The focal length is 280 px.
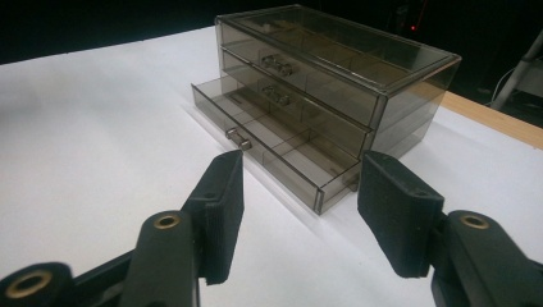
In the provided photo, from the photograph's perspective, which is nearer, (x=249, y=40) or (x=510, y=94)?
(x=249, y=40)

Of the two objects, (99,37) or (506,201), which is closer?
(506,201)

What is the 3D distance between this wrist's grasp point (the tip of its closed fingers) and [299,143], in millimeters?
202

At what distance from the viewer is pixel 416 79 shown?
0.722 ft

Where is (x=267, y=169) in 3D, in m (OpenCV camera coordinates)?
(-0.004, 0.015, 0.282)

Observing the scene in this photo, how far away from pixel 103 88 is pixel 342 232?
1.246ft

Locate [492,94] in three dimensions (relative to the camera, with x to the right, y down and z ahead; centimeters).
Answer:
(130.7, -35.7, 162.4)

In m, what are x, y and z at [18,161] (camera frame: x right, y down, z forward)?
(-0.257, 0.008, 0.282)

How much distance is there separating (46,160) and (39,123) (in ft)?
0.26

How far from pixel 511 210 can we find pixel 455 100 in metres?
0.25

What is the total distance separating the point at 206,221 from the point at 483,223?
66mm

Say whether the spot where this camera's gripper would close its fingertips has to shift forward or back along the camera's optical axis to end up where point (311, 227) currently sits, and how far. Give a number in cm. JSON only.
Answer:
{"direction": "forward", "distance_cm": 12.3}

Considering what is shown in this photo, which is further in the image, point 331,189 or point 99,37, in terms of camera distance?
point 99,37

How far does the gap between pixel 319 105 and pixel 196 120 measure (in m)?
0.17

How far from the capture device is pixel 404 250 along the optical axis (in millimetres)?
74

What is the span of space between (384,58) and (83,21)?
837 millimetres

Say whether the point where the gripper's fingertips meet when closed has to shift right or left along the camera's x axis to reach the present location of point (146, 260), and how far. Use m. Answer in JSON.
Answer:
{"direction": "left", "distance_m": 0.033}

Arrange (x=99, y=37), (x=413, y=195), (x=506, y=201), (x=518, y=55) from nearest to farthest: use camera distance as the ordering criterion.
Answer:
1. (x=413, y=195)
2. (x=506, y=201)
3. (x=99, y=37)
4. (x=518, y=55)

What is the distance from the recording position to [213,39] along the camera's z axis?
1.870 feet

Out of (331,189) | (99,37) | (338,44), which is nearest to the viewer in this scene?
(331,189)

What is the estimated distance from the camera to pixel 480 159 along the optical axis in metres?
0.32

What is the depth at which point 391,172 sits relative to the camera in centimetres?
8.1

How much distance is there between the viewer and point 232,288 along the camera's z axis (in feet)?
0.64

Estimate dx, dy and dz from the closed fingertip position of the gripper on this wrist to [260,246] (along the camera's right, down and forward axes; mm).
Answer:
(-17, 65, 108)

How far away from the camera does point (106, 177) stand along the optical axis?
0.887 feet

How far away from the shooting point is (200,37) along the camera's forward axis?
0.57m

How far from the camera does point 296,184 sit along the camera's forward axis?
249 millimetres
